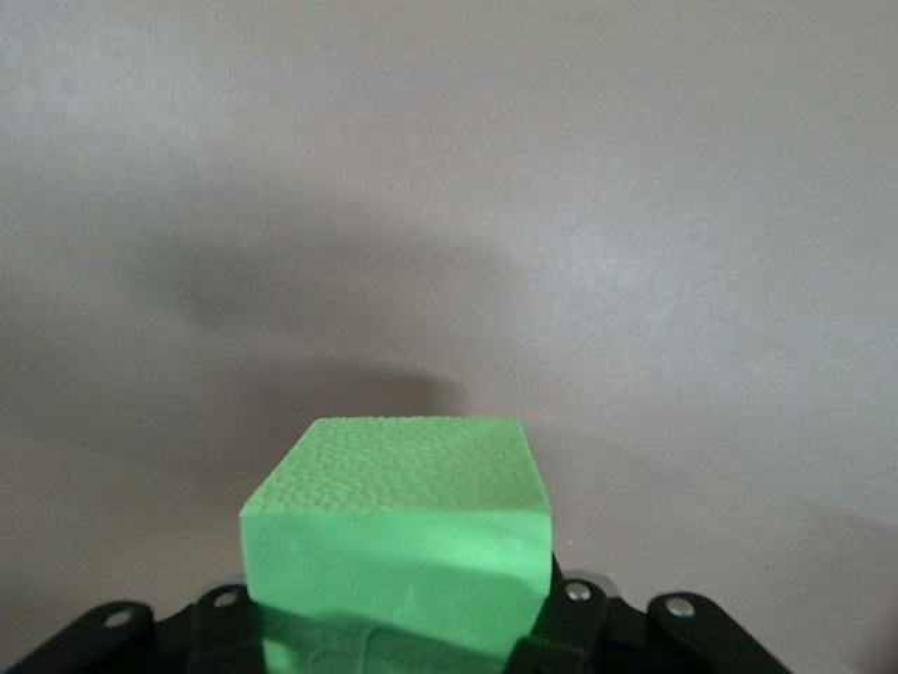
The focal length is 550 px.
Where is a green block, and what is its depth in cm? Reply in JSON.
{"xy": [403, 525], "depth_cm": 10.6}
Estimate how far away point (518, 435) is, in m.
0.146
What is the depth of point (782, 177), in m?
0.196
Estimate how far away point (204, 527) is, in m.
0.217
